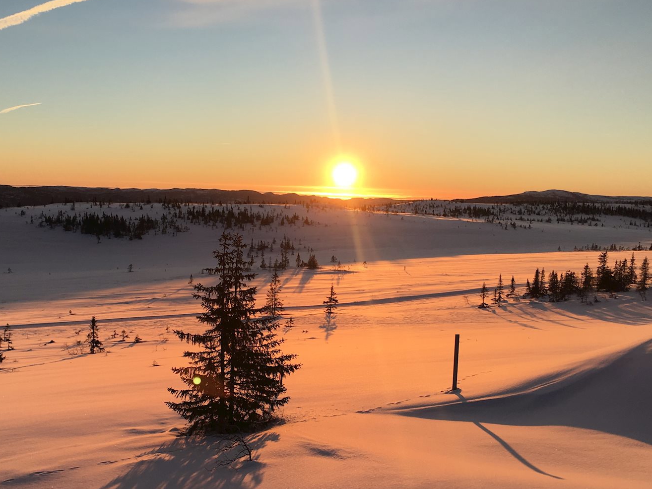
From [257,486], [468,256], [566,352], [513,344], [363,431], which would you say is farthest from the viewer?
[468,256]

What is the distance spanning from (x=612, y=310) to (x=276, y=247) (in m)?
39.8

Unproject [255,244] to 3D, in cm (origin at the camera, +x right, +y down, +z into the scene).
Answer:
(-836, 12, 5581)

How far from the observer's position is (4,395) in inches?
362

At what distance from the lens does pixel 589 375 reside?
802 cm

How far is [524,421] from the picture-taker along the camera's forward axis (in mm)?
7358

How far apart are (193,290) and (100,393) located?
22.8 meters

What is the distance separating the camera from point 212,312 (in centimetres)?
692

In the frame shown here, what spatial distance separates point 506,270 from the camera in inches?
1469

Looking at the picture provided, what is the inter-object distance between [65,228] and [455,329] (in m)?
52.6

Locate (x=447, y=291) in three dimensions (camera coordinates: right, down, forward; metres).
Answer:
(6.96, 2.81, 28.74)

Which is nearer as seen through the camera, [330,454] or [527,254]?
[330,454]

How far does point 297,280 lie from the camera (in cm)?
3542

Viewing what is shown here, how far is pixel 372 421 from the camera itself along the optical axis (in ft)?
23.4

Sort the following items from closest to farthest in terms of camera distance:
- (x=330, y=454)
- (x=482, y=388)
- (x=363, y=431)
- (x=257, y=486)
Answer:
1. (x=257, y=486)
2. (x=330, y=454)
3. (x=363, y=431)
4. (x=482, y=388)

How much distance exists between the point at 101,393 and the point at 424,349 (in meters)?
8.89

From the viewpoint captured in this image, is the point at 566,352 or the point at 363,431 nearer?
the point at 363,431

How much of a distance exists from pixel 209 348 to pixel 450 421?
3.83 meters

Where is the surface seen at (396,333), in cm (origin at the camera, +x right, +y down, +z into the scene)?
(258, 337, 1803)

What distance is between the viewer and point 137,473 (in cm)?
495

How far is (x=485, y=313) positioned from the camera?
21.5 m

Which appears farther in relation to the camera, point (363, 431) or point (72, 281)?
point (72, 281)

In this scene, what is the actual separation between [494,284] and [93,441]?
1108 inches
